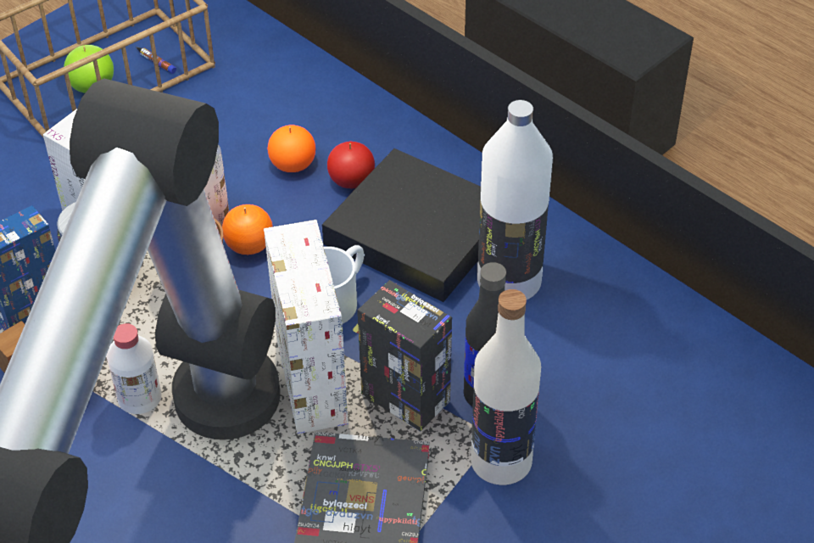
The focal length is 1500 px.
What's the depth to the box @ (411, 224)? A rough figure will do. Answer in a sentence. Answer: The box @ (411, 224) sits about 2.1 m away.
What's the depth to the bottle @ (515, 200)? A rough figure will do. Answer in a sentence. Answer: The bottle @ (515, 200) sits about 1.9 m away.
What's the depth to the surface at (377, 500)? A rough figure will do. Answer in a sentence. Answer: The surface at (377, 500) sits about 1.8 m away.
What's the depth to the surface at (57, 83)? A rough figure will do. Answer in a sentence. Answer: The surface at (57, 83) sits about 2.3 m away.
